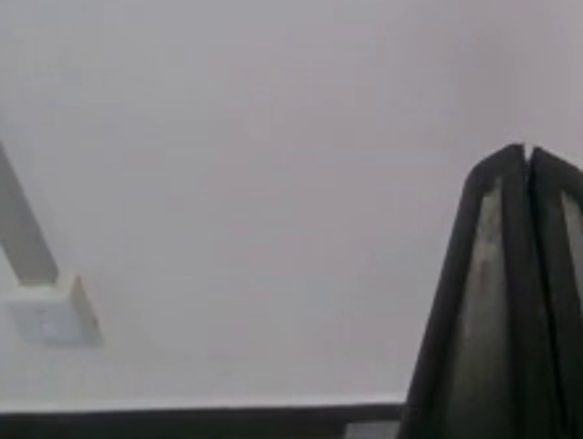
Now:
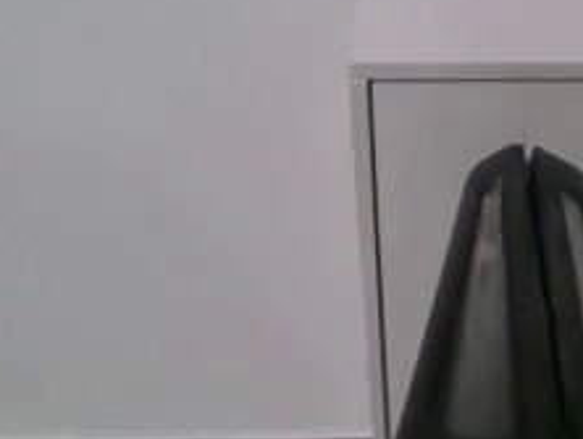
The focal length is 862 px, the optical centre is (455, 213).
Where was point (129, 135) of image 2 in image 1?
[357, 100]
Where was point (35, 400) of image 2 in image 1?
[218, 366]
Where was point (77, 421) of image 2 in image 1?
[257, 386]
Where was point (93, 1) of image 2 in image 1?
out of view
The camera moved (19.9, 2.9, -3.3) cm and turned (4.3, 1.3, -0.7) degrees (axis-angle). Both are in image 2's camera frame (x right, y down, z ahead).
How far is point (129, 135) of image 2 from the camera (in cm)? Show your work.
In image 1: (357, 100)
Lens distortion: small
Corrected for the turn = (357, 100) rotated by (-4.3, -1.3, 0.7) degrees = (339, 164)
Parallax in x = 339 - 129 = 210 px
Pixels from centre = 339 - 455 = -116 px
Depth = (focal length · move right - pixels from centre · move ahead) / parallax = (862 · 19.9 - (-116) · (-3.3)) / 210 = (17153.8 - 382.8) / 210 = 16771 / 210 = 79.9 cm
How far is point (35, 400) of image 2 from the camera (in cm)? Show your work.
In image 1: (218, 366)
Lens distortion: small
Corrected for the turn = (218, 366) rotated by (-4.3, -1.3, 0.7) degrees = (190, 432)
Parallax in x = 190 - 35 = 155 px
Pixels from centre = 190 - 455 = -265 px
Depth = (focal length · move right - pixels from centre · move ahead) / parallax = (862 · 19.9 - (-265) · (-3.3)) / 155 = (17153.8 - 874.5) / 155 = 16279.3 / 155 = 105.0 cm
